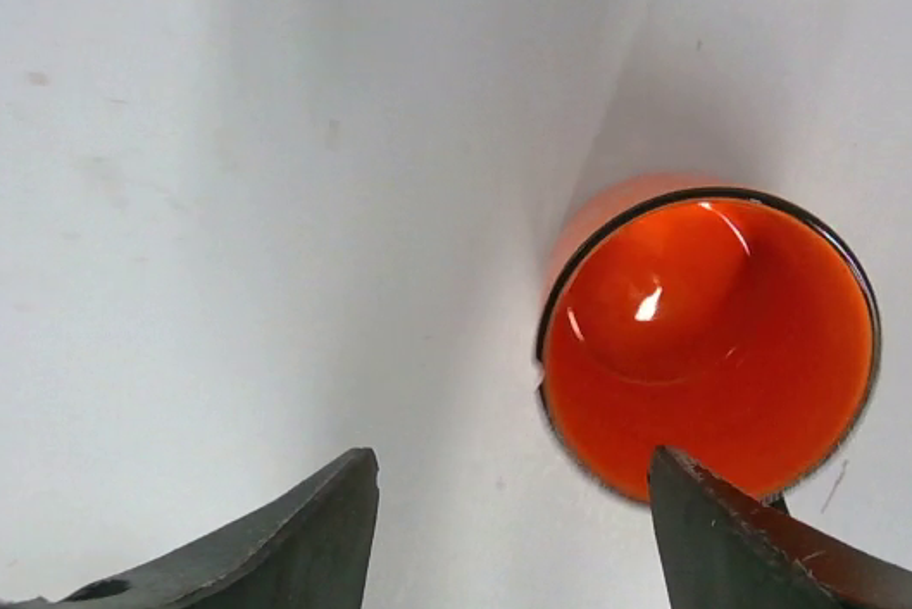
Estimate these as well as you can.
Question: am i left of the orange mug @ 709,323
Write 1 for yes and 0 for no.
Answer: 1

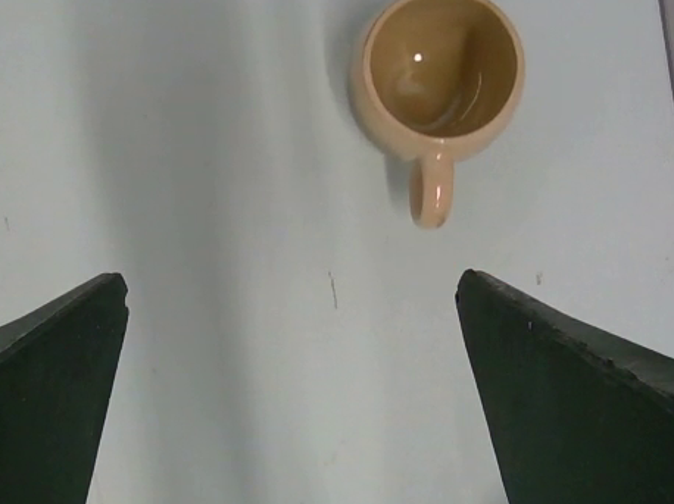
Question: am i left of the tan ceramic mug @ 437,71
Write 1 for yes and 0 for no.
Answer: 1

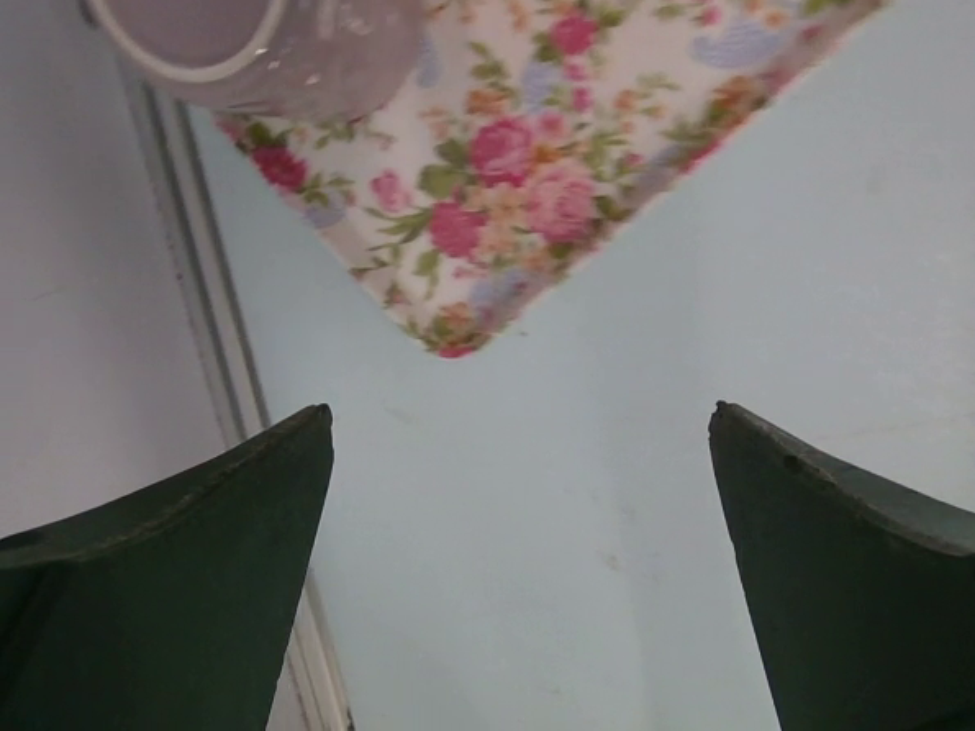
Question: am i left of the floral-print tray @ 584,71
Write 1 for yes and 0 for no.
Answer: 1

